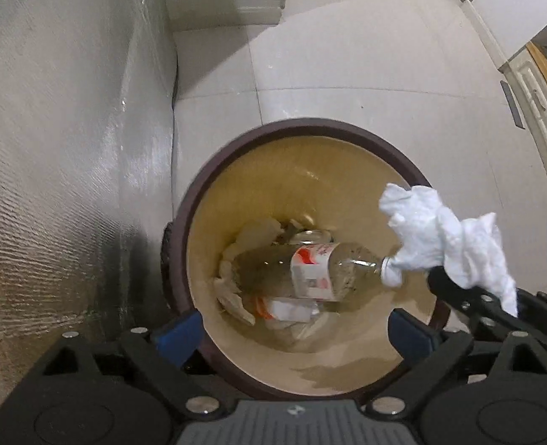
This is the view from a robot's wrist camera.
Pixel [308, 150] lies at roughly 0.293 meters from the camera.
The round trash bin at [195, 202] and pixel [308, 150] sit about 0.122 meters from each other.
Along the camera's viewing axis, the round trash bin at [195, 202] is 0.229 meters out.
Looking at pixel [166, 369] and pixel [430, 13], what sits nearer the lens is pixel [166, 369].
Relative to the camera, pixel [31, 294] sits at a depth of 0.151 meters.
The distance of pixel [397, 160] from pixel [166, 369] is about 0.263 meters.
